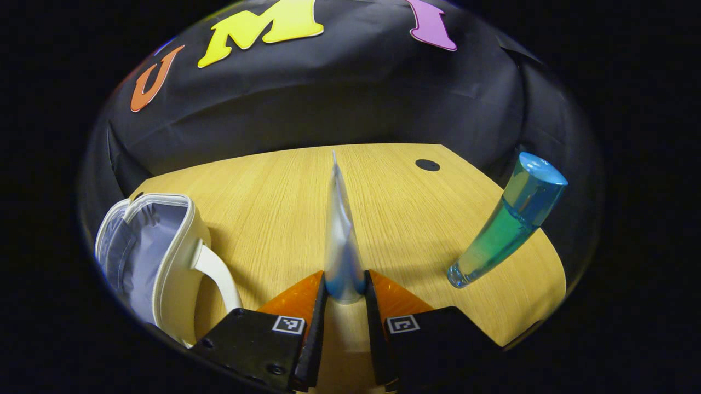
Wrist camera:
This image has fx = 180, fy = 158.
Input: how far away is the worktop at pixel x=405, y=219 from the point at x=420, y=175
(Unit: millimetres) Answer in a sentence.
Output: Between the point at x=420, y=175 and the worktop at pixel x=405, y=219, the distance is 125 mm.
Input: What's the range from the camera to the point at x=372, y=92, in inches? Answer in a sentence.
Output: The range from the camera to the point at x=372, y=92 is 12.2 in.
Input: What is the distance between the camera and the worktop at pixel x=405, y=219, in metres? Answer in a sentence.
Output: The worktop at pixel x=405, y=219 has a depth from the camera of 0.202 m.
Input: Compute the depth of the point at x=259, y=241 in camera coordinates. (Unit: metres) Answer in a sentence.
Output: From the lens, the point at x=259, y=241 is about 0.172 m away.
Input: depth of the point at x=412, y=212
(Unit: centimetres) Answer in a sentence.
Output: Measured from the camera, the point at x=412, y=212 is 21.2 cm away.
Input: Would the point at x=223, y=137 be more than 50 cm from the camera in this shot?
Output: no
